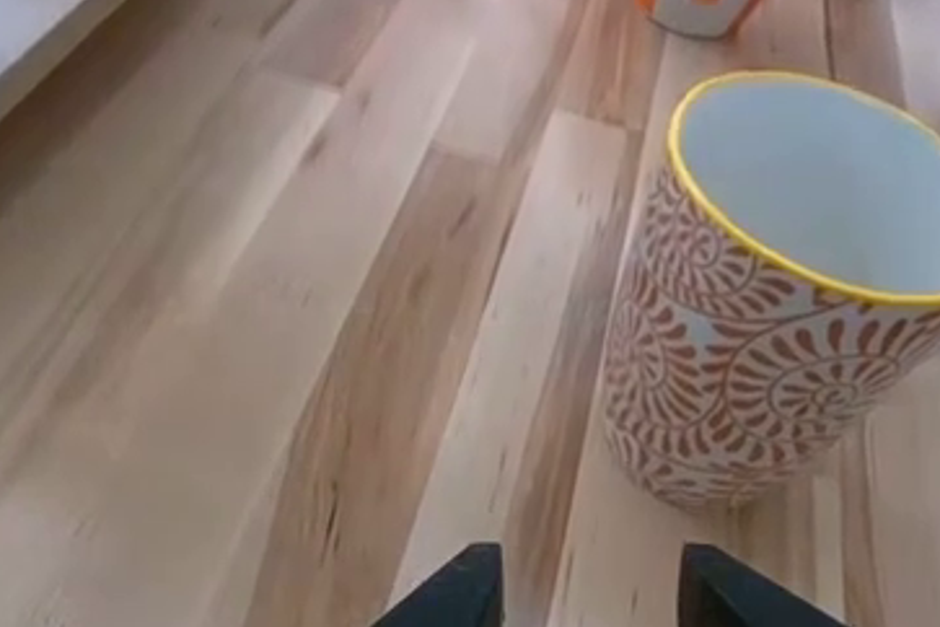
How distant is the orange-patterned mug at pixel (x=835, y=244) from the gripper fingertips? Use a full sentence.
The gap from the gripper tips to the orange-patterned mug at pixel (x=835, y=244) is around 175 mm.
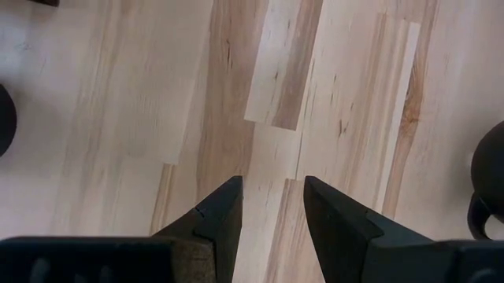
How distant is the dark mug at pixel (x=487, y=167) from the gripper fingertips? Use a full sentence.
The gap from the gripper tips to the dark mug at pixel (x=487, y=167) is around 186 mm.
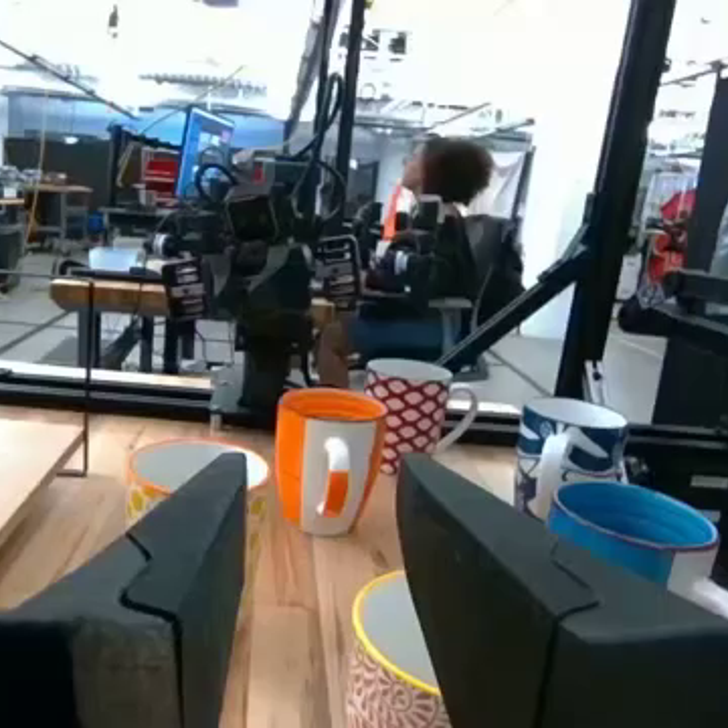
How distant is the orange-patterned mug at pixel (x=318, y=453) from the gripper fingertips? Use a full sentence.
The gap from the gripper tips to the orange-patterned mug at pixel (x=318, y=453) is around 390 mm.
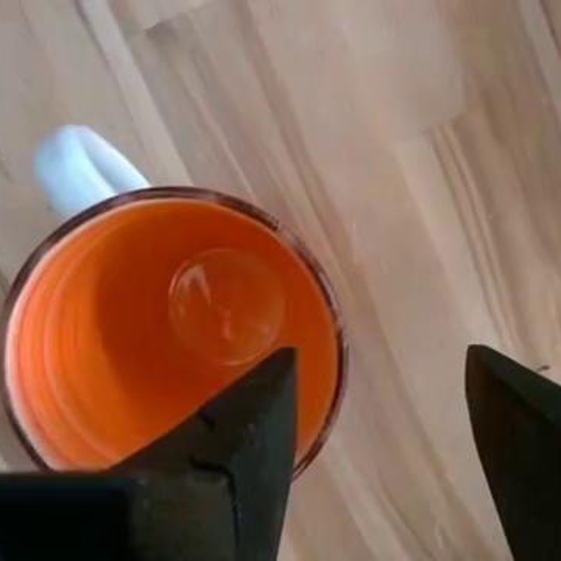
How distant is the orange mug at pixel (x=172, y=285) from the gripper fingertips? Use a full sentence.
The gap from the gripper tips to the orange mug at pixel (x=172, y=285) is around 131 mm.
